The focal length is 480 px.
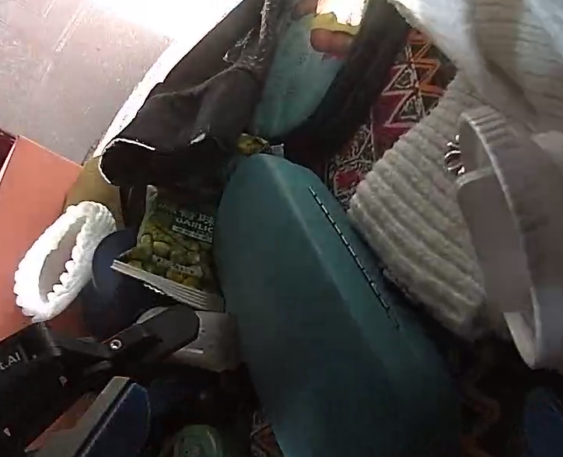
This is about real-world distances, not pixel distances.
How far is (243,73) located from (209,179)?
6.5 cm

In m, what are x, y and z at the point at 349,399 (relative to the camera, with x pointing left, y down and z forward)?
(-0.021, 0.054, 0.143)

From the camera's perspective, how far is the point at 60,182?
39.2cm

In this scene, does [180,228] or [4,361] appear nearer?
[4,361]

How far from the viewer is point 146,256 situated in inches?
9.50

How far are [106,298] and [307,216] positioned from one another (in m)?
0.112

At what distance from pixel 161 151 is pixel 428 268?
0.154 metres

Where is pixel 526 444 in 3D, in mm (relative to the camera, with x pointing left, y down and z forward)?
(-77, 70, 127)

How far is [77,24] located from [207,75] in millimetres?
564

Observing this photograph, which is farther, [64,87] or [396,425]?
[64,87]

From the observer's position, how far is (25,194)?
1.179 feet

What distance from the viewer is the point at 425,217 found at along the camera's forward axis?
16.7 cm

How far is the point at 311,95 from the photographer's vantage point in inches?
9.64

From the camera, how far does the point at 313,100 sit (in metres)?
0.242

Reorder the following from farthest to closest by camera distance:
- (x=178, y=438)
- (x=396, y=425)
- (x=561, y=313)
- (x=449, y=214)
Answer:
1. (x=178, y=438)
2. (x=449, y=214)
3. (x=396, y=425)
4. (x=561, y=313)

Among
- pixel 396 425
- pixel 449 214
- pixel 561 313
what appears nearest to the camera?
pixel 561 313

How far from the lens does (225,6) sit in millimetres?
524

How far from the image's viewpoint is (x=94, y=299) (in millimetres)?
226

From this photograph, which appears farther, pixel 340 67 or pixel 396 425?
pixel 340 67

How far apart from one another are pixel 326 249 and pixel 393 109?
0.301ft

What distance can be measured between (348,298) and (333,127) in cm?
11.2

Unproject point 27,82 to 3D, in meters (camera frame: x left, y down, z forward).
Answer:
(0.505, -0.286, 0.814)

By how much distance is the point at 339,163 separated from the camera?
241 mm
